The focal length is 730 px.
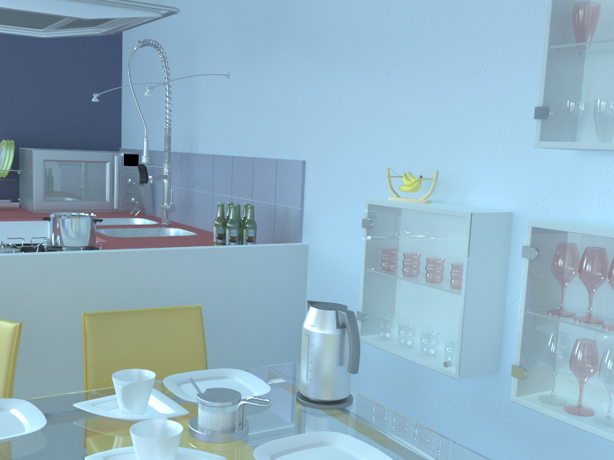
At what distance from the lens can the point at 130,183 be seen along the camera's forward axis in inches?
169

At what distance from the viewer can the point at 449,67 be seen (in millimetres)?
2188

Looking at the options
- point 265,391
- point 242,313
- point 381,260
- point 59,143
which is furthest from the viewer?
point 59,143

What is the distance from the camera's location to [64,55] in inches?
173

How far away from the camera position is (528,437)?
1.96 meters

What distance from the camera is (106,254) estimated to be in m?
2.41

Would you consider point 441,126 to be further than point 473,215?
Yes

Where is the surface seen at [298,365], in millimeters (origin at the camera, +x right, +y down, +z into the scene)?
(-22, 363, 1952)

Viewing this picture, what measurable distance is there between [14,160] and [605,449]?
3639mm

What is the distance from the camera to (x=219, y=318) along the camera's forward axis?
8.75 ft

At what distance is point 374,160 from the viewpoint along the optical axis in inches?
98.1

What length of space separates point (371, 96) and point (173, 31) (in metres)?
1.77

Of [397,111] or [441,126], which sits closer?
[441,126]

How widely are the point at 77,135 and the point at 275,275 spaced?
2.26 m

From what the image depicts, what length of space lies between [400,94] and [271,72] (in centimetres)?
84

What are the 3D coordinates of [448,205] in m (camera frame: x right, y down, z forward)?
(0.41, -0.07, 2.15)

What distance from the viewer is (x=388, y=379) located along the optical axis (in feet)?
8.03

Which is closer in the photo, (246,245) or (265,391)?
(265,391)

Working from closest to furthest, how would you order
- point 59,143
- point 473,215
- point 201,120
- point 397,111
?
1. point 473,215
2. point 397,111
3. point 201,120
4. point 59,143

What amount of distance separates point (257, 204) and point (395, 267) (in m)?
1.11

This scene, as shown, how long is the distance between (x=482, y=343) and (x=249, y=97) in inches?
66.0

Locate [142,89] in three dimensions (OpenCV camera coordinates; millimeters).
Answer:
(-962, -820, 4298)

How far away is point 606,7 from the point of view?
157 cm
